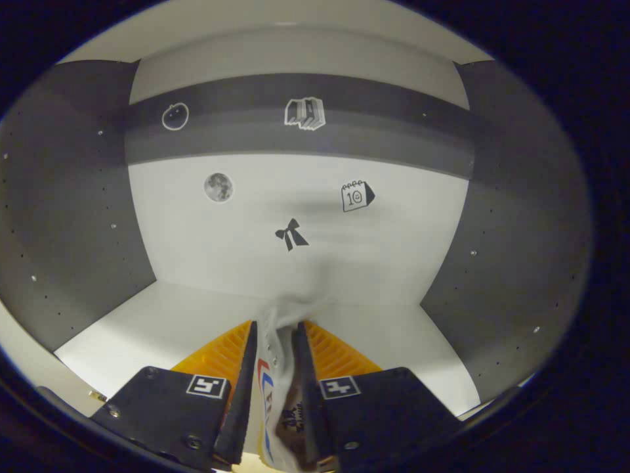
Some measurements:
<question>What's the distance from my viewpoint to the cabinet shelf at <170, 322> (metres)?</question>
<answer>roughly 0.213 metres</answer>
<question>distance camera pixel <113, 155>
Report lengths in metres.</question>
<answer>roughly 0.168 metres</answer>
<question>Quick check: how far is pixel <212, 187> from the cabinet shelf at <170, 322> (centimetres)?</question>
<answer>roughly 21.7 centimetres</answer>
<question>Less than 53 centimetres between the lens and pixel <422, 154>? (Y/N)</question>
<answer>Y</answer>
